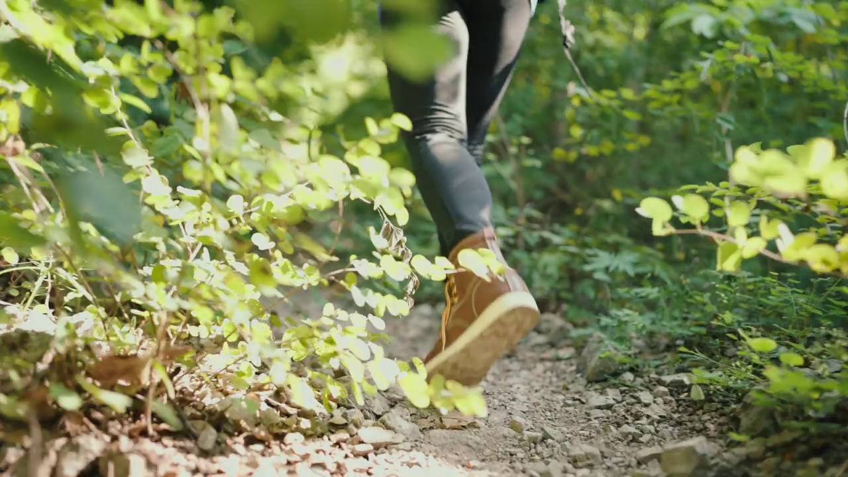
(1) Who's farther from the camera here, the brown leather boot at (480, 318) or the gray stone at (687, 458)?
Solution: brown leather boot
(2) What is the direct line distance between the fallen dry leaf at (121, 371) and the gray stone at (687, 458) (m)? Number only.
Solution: 0.715
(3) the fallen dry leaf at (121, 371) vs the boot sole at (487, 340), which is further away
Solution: boot sole
